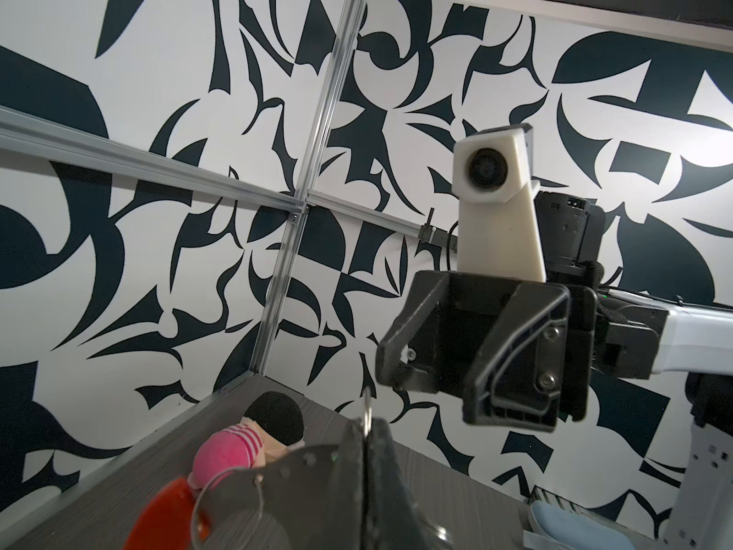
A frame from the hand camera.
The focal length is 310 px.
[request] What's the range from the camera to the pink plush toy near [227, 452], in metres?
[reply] 0.460 metres
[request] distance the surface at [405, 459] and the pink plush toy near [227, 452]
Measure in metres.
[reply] 0.380 metres
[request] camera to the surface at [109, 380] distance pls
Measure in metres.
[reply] 0.444 metres
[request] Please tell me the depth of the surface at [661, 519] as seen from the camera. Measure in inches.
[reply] 26.7 inches
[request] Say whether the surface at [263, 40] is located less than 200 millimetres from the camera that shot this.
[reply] No
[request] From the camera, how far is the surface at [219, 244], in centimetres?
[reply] 57.6 centimetres
